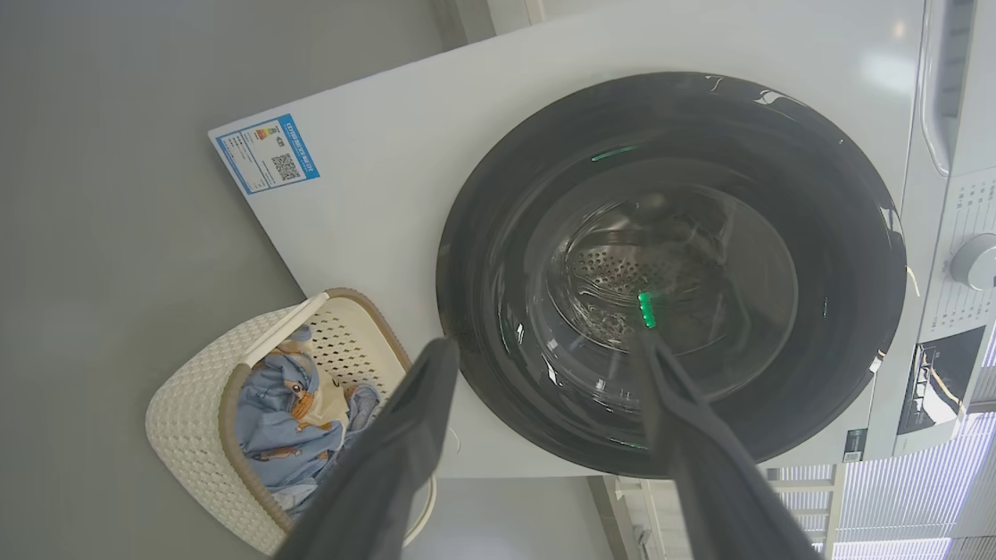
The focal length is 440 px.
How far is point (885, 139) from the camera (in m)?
0.362
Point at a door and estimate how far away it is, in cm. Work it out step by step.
Pixel: (486, 250)
Edge pixels: (438, 310), (902, 234)
Size in the image = sqrt((902 - 438)^2 + (310 - 234)^2) = 470 px
True size ≈ 44.9 cm
Distance = focal length * true size / size in the image = 440 * 44.9 / 470 = 42.0 cm
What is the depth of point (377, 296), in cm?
53.3
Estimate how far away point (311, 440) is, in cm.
44.8
